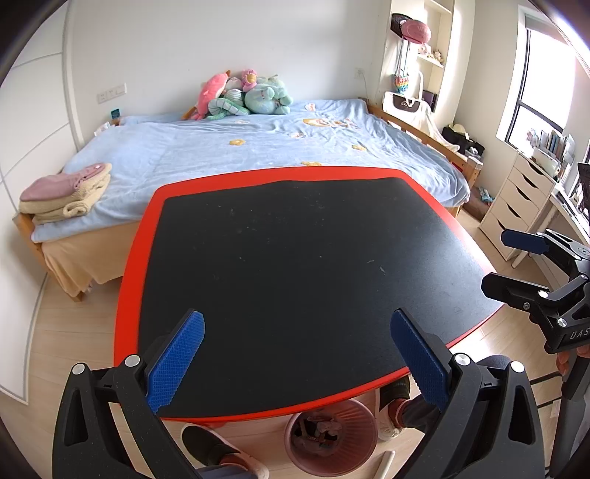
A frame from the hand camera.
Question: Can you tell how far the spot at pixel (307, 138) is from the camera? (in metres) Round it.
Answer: That's 0.92 metres.

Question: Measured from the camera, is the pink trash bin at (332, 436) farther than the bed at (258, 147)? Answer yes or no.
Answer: No

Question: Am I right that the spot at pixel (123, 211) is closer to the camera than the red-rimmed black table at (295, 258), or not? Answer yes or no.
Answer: No

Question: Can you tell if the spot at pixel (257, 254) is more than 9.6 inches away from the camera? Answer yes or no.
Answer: Yes

